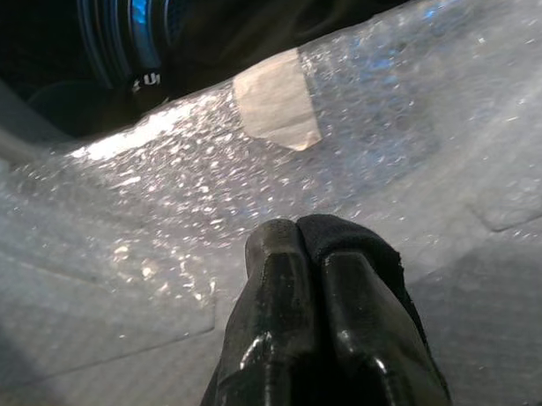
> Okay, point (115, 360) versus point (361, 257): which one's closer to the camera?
Point (361, 257)
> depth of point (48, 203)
7.5 in
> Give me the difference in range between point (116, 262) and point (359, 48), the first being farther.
1.0 in
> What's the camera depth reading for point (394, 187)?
6.6 in
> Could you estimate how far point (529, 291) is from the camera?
6.8 in
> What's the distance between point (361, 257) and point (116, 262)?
6.0 in
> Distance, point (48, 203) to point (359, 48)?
7.0 in
